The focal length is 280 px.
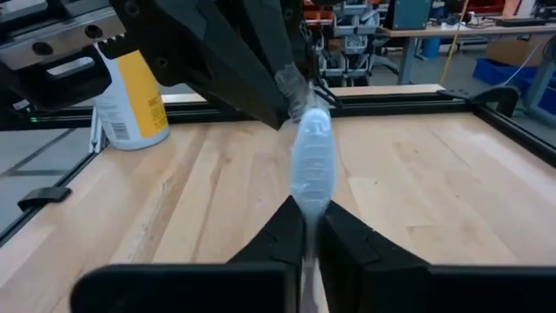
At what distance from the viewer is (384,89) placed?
699 millimetres

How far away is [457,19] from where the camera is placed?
6.742 ft

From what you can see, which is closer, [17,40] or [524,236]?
[17,40]

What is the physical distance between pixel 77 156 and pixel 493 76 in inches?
138.51

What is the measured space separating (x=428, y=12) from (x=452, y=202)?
2016mm

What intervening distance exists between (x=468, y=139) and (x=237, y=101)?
514 mm

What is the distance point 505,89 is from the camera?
55.9 centimetres

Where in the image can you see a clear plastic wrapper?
(314,161)

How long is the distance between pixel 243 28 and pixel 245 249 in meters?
0.081

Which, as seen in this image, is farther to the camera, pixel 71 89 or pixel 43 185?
pixel 43 185

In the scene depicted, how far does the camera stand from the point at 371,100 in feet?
2.003

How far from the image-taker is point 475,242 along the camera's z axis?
30.0 cm

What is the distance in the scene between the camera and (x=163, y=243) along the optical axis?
1.032 ft

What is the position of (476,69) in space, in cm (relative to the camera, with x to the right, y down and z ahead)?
(217.1, -96.7, 306.0)

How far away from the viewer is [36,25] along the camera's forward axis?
11.2cm

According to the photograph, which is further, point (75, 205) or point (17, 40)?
point (75, 205)

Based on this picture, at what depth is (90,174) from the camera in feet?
1.438

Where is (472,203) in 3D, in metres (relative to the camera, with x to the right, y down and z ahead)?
(0.243, 0.058, 0.350)
